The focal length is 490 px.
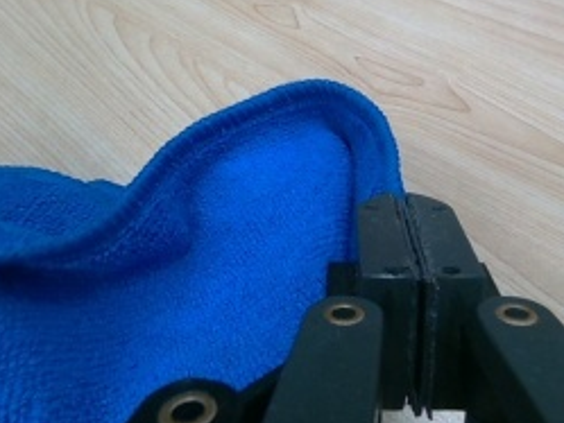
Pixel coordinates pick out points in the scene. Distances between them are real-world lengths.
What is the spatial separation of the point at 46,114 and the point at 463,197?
0.186 m

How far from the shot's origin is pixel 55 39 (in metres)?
0.268

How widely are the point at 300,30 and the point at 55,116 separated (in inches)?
4.76

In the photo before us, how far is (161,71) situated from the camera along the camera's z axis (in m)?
0.244

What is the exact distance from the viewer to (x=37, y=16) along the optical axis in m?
0.282

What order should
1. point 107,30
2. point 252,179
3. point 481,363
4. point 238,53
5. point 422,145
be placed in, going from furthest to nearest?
point 107,30
point 238,53
point 422,145
point 252,179
point 481,363

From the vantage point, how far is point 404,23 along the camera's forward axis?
244mm

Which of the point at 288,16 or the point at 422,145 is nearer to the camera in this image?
the point at 422,145

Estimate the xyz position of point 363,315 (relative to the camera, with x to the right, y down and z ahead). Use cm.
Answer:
(1.2, 1.5, 6.9)

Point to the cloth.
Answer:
(161, 272)

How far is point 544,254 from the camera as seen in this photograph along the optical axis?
0.538 feet

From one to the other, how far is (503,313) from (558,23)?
8.92 inches

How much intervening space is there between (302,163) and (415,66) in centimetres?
11.7

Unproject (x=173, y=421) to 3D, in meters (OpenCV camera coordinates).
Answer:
(-0.012, 0.023, 0.057)

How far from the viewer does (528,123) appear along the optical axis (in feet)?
0.649

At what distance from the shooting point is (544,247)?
0.165 m

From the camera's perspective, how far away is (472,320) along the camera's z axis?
67 mm

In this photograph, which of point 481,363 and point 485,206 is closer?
point 481,363
